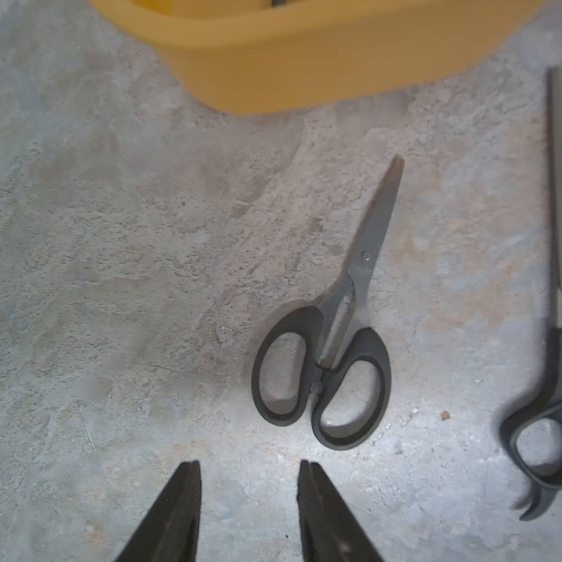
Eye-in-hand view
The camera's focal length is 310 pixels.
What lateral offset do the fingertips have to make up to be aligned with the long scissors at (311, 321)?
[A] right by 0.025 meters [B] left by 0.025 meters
A
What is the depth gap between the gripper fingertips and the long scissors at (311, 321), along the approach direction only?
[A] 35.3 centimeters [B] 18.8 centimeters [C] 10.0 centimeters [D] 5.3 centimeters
D
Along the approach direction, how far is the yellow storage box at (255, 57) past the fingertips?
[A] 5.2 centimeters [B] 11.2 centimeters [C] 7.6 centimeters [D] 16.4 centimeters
A
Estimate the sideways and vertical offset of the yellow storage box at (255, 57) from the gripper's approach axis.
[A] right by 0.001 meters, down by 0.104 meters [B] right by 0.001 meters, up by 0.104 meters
B
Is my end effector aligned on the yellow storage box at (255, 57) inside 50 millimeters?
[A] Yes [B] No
B
